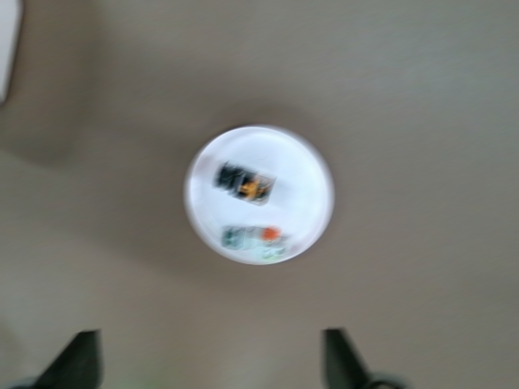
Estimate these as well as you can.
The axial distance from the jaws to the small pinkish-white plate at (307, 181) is 31.8 cm.
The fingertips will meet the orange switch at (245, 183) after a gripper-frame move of 2.5 cm to the right, 4.0 cm up and 31.9 cm forward.
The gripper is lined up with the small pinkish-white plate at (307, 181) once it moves 10.2 cm to the right and 4.3 cm up.
